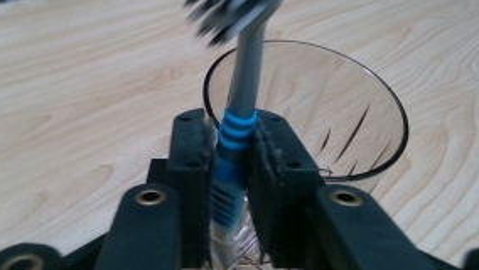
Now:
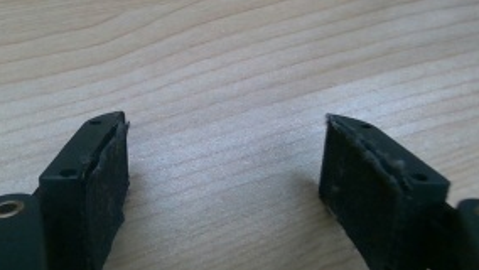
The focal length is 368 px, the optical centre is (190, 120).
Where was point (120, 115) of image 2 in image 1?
on the gripper
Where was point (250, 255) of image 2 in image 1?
out of view
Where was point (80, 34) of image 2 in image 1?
out of view
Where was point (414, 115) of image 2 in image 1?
out of view
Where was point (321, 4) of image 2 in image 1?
out of view
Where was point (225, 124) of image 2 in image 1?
out of view
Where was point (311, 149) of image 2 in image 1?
out of view
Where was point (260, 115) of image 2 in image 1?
out of view
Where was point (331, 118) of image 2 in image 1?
on the gripper
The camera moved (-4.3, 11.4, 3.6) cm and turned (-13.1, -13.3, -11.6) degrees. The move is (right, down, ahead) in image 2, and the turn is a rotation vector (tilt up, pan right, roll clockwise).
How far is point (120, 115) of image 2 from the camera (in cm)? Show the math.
Same point in image 1: it moves with the camera, so can't triangulate
Estimated depth ~ 9.1 cm
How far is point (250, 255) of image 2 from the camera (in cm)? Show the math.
Same point in image 1: out of view, so can't triangulate
Estimated depth ~ 9.7 cm
